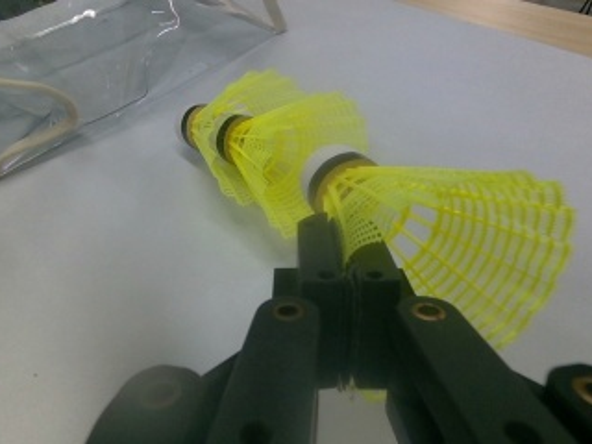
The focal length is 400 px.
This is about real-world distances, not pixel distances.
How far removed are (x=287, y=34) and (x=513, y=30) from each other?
0.619 ft

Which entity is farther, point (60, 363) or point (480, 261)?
point (60, 363)

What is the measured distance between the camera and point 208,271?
0.19 metres

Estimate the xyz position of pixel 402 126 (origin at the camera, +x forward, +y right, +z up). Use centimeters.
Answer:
(23.9, 6.3, 5.7)

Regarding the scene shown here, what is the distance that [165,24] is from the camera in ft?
1.20

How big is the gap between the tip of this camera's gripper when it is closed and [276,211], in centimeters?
6.6

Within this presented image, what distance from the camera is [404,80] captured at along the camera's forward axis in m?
0.27

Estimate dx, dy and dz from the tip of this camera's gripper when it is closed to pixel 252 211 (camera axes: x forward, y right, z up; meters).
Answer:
(0.096, -0.032, 0.012)

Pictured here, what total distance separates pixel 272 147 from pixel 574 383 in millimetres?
143

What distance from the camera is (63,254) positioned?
0.669 ft

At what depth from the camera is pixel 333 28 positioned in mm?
326

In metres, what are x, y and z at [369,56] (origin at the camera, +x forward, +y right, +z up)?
(0.293, 0.053, 0.121)

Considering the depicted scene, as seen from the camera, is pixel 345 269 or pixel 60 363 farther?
pixel 60 363

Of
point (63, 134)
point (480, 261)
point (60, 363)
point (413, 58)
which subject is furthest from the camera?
point (413, 58)

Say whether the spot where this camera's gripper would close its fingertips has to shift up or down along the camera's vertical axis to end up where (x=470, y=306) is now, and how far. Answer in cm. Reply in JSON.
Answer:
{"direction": "down", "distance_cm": 2.2}

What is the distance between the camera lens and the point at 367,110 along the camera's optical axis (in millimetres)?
253

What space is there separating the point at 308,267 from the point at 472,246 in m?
0.07

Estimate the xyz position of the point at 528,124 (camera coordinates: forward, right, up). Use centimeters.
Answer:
(22.7, 13.2, 5.5)

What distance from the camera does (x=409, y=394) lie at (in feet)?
0.22

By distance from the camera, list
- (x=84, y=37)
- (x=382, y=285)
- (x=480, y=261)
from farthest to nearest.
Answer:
(x=84, y=37) > (x=480, y=261) > (x=382, y=285)

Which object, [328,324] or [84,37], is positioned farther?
[84,37]

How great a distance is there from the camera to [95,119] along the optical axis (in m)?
0.27

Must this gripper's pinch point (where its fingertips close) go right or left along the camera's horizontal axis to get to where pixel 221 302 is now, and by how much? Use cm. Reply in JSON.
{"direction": "left", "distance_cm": 4.2}

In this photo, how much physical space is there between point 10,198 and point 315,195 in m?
0.20

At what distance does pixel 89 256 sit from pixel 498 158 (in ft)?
0.71

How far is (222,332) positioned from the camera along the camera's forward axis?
166 millimetres

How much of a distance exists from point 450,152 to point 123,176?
18.8cm
